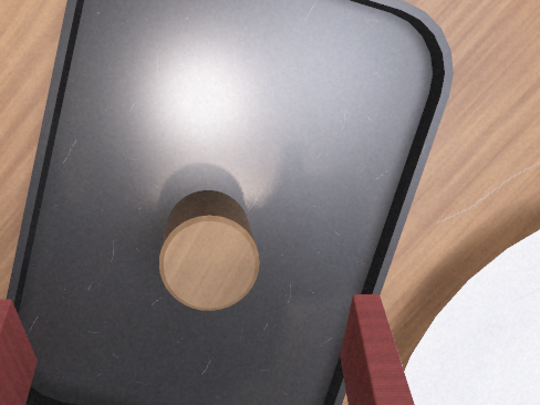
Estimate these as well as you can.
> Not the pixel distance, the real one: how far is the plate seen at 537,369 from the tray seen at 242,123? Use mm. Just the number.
143
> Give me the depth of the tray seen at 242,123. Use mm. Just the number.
187
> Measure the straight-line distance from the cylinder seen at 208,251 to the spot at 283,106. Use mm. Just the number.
58
